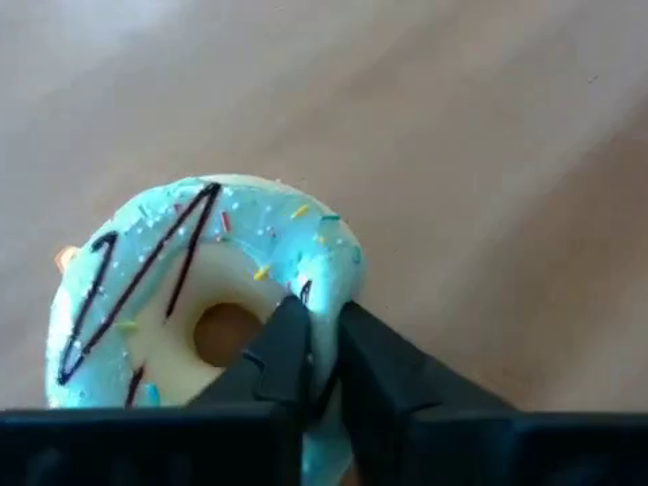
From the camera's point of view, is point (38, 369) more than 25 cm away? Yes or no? no
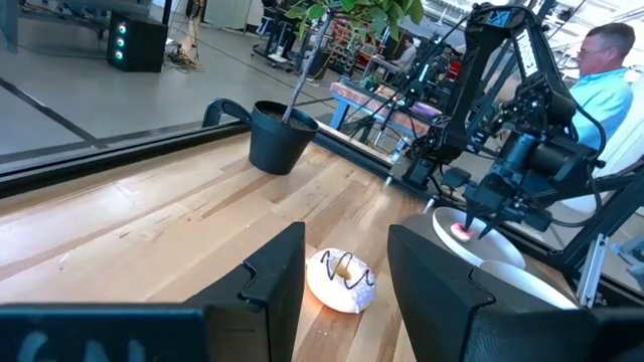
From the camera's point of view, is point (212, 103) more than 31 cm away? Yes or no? yes
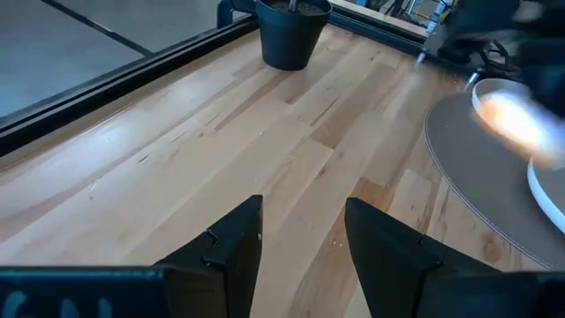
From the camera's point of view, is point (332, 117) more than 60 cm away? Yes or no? no
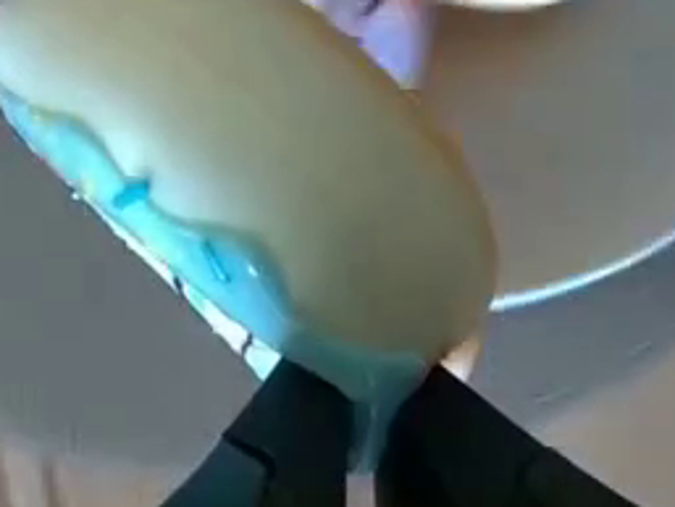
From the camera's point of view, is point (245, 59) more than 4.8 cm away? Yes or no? yes
